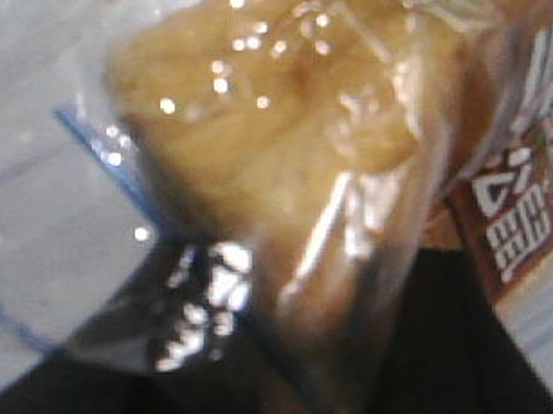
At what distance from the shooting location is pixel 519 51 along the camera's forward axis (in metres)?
0.121

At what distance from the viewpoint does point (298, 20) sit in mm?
103

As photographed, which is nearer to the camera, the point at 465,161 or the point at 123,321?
the point at 123,321

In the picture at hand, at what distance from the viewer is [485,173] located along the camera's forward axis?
0.143m

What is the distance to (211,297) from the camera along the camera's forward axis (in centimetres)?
9.2

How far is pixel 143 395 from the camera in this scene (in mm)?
88

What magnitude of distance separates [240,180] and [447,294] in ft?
0.096

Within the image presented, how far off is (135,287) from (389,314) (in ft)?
0.093

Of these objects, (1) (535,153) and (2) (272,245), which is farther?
(1) (535,153)

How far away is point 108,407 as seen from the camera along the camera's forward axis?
83 millimetres

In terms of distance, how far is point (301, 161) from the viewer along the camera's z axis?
9.6cm

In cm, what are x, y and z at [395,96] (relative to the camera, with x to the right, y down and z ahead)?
(1.4, -1.3, 9.9)

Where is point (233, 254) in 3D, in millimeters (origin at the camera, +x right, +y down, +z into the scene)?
(-4, 5, 94)

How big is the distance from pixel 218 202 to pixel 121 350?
0.058ft

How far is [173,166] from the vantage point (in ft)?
0.320

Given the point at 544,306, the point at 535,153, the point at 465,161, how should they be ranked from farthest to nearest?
1. the point at 544,306
2. the point at 535,153
3. the point at 465,161

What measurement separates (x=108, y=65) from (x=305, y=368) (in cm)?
4.1

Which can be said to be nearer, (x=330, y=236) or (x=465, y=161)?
(x=330, y=236)

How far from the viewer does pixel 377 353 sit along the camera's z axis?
0.097 meters

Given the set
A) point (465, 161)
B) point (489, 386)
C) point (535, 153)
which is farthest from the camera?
point (535, 153)

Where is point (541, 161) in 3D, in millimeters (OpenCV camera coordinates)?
(46, -8, 152)
